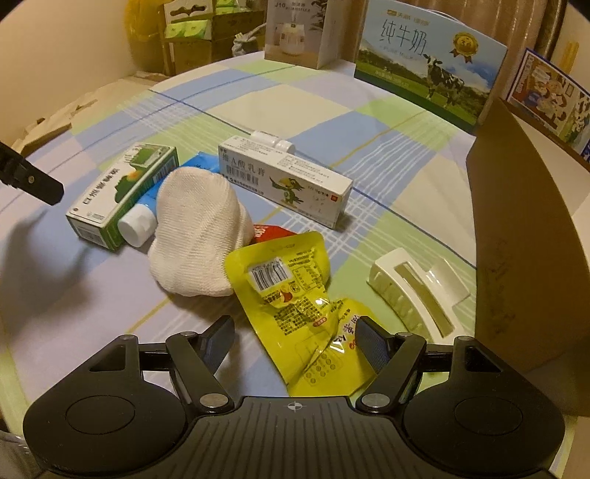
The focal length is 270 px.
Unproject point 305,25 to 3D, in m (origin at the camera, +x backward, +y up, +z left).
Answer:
(-0.412, 0.461, -0.023)

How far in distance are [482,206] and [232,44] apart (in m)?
1.218

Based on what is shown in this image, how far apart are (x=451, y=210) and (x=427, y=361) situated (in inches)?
9.27

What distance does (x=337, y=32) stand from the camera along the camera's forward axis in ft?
1.537

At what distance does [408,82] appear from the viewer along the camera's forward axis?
417 millimetres

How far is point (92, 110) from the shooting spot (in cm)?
91.0

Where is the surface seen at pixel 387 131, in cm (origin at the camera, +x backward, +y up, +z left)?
(-34.8, 17.4, -13.2)

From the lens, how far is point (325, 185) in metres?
0.207

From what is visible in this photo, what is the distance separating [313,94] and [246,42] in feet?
2.716

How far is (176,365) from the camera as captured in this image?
2.81 inches

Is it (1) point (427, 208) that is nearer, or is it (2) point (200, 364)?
(2) point (200, 364)

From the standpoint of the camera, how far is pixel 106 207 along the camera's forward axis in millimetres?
181

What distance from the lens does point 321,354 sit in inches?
5.85

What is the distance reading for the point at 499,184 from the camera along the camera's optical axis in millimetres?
209

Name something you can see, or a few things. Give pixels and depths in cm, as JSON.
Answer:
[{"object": "white cap", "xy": [136, 225], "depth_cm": 18.2}, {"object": "brown cardboard box", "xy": [516, 236], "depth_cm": 16.0}, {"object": "yellow snack pouch", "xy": [299, 299], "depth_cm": 15.8}, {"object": "milk carton box", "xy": [431, 63], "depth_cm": 36.0}, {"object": "long white ointment box", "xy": [284, 181], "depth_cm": 22.1}]

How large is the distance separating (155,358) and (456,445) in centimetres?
9.1

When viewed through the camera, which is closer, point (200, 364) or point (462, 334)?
point (200, 364)

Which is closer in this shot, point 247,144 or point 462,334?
point 462,334
